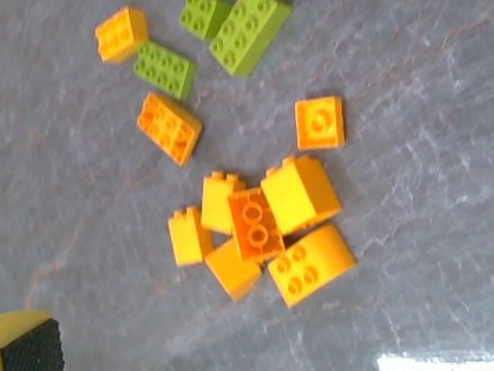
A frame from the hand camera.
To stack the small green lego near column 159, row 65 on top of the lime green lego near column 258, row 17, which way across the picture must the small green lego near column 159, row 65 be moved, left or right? right
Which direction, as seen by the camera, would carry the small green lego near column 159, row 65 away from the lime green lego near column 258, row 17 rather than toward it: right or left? left
